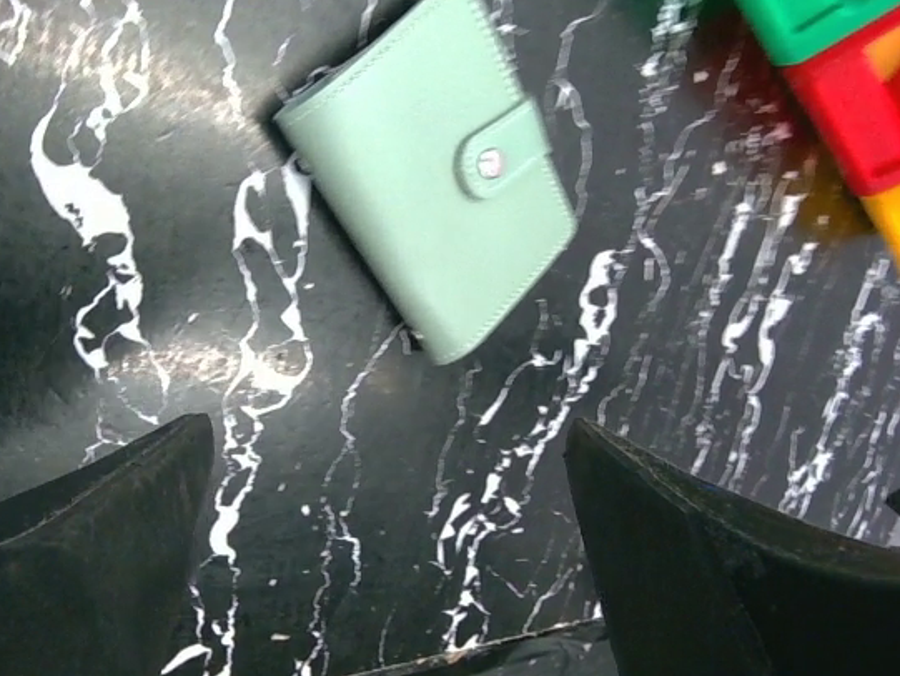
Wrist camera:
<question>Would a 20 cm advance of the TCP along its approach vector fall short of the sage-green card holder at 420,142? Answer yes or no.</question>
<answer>No</answer>
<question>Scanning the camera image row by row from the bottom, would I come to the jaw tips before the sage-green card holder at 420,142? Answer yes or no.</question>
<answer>Yes</answer>
